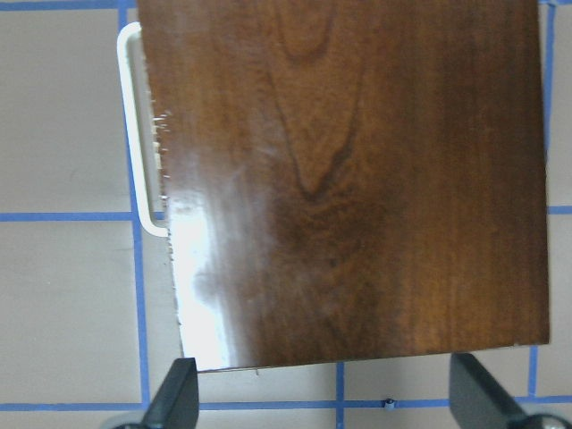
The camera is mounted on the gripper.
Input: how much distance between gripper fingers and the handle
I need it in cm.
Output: 28.8
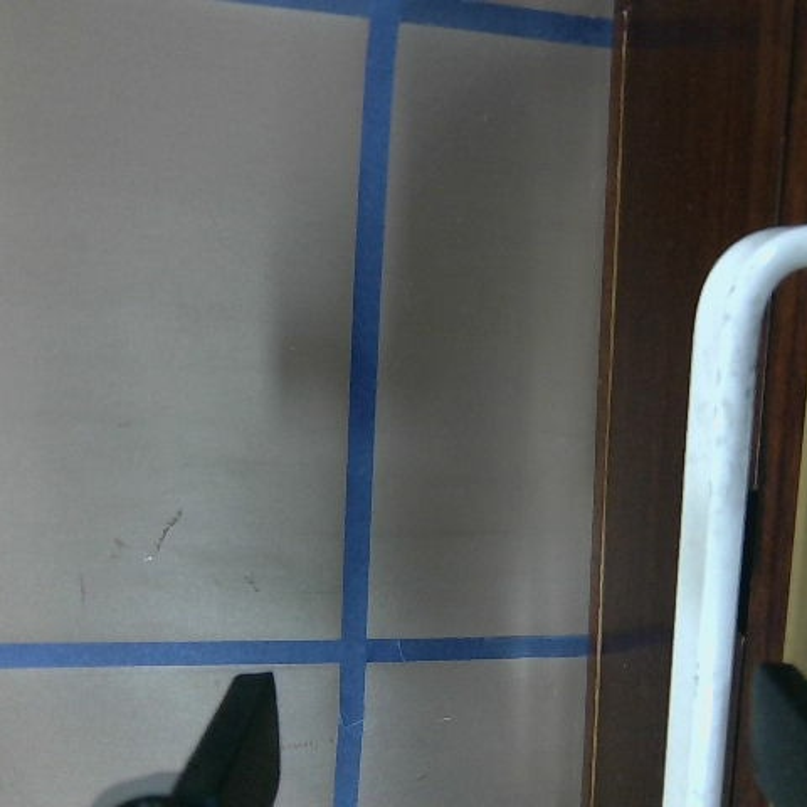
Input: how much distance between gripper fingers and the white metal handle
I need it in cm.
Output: 9.1
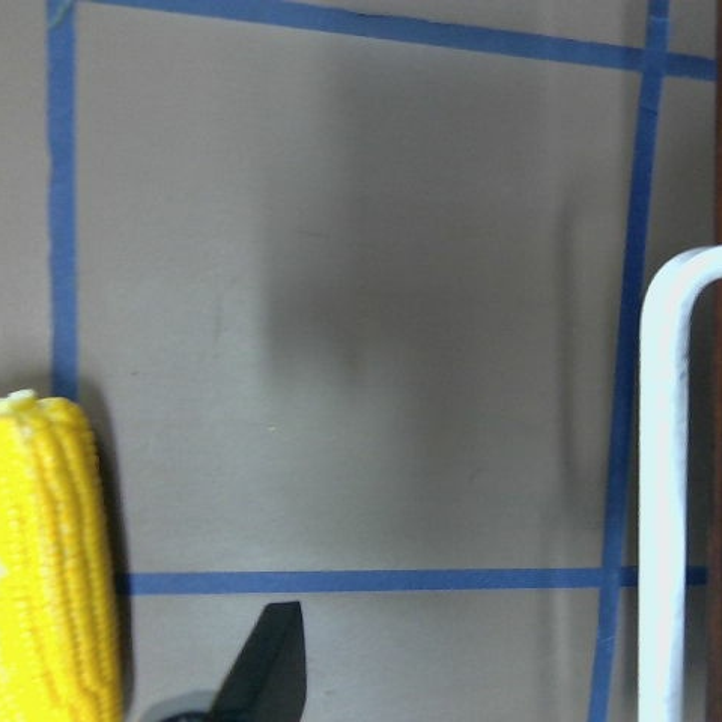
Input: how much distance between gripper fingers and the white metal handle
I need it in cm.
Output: 9.4
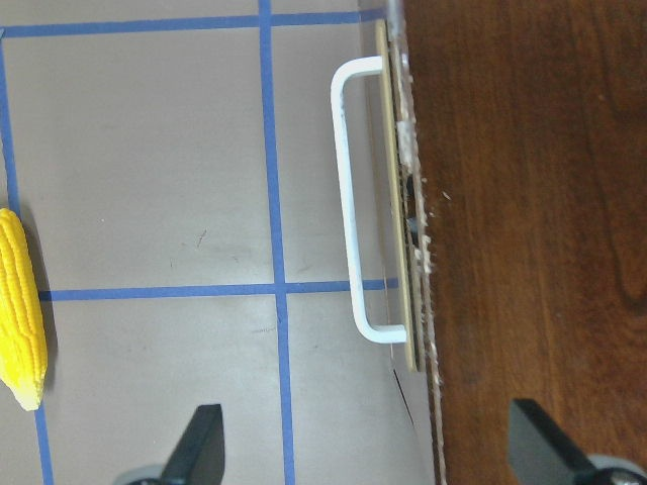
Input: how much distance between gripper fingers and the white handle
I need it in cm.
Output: 19.2
